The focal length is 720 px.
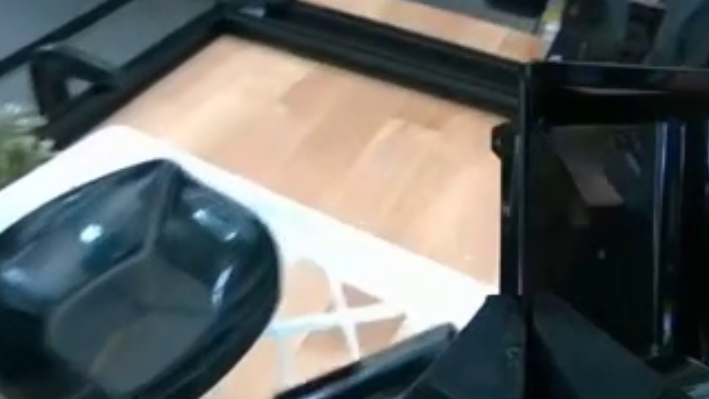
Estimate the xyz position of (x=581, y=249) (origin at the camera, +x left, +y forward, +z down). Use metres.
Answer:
(-0.040, 0.123, 0.009)

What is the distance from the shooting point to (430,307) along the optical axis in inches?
10.44

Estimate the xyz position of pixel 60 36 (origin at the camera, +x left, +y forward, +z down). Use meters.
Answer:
(0.948, 2.458, -0.531)

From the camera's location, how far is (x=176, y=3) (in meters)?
2.703

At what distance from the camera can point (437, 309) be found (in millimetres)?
264

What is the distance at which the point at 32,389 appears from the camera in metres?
0.200

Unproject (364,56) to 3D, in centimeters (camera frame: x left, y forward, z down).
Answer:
(-1.1, 68.5, -13.5)

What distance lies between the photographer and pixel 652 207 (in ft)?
0.406

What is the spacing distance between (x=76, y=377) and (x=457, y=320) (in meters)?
0.128

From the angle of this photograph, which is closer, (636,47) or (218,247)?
(218,247)

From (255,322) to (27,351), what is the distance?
0.203ft

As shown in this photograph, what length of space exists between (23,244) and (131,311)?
0.040 metres

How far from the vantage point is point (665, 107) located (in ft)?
0.394

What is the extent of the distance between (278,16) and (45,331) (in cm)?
57.2

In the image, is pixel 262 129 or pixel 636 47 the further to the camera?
pixel 262 129

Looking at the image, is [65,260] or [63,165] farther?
[63,165]

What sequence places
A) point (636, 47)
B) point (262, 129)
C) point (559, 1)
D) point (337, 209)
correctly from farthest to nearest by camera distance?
point (262, 129) → point (337, 209) → point (559, 1) → point (636, 47)

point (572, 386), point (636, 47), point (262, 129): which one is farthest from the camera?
point (262, 129)

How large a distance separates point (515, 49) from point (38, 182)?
546 mm

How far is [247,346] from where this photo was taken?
218 mm

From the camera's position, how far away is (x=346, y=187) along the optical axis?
550mm

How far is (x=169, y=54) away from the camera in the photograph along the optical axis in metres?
0.659

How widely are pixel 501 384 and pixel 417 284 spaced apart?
0.642 feet
